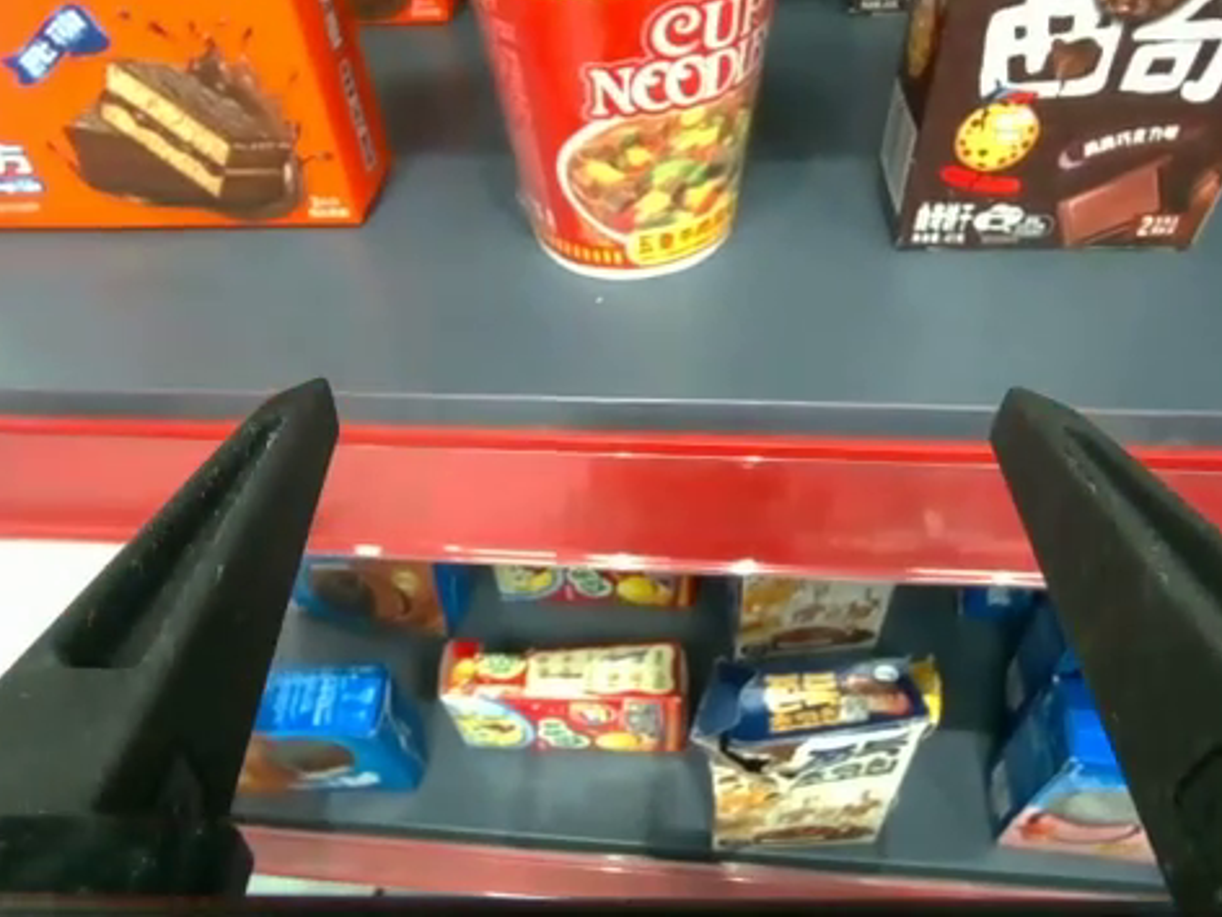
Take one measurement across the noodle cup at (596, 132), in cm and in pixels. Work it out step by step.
True size ≈ 6.6 cm
Edges: (508, 132), (746, 132)
Apparent size = 746 − 508 = 238 px
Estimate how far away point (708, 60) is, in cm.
20.8
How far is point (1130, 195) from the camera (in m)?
0.243
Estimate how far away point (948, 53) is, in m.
0.217
